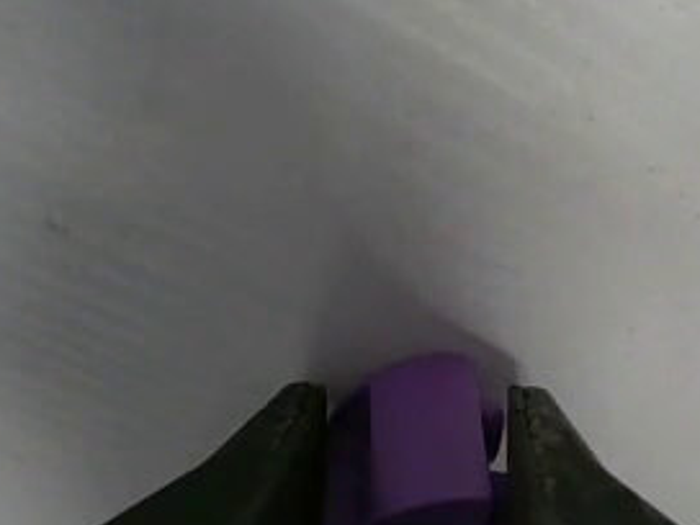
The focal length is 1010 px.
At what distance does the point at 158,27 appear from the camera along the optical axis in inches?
4.95

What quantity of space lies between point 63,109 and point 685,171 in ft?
0.27

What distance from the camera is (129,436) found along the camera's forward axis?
0.15 m

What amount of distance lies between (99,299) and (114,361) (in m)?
0.01

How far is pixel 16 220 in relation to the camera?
0.452ft

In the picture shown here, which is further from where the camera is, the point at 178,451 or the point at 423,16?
the point at 178,451

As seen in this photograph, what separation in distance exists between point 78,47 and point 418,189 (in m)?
0.05

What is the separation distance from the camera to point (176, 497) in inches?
3.98

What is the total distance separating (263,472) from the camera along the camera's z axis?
0.366 ft

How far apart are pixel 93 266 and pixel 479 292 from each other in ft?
0.17

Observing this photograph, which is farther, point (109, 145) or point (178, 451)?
point (178, 451)

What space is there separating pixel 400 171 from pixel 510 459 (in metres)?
0.04

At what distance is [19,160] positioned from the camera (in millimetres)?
134

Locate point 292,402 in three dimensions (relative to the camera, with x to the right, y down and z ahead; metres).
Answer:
(-0.007, 0.019, 0.135)

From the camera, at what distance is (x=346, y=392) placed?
0.15 metres

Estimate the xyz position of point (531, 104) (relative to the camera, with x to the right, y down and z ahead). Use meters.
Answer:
(0.024, -0.021, 0.131)

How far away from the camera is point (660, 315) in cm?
14.7

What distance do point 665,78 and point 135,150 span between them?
0.228 ft

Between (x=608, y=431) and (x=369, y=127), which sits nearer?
(x=369, y=127)

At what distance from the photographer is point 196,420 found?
0.506ft

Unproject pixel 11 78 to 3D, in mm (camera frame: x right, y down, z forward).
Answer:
(-41, -22, 129)
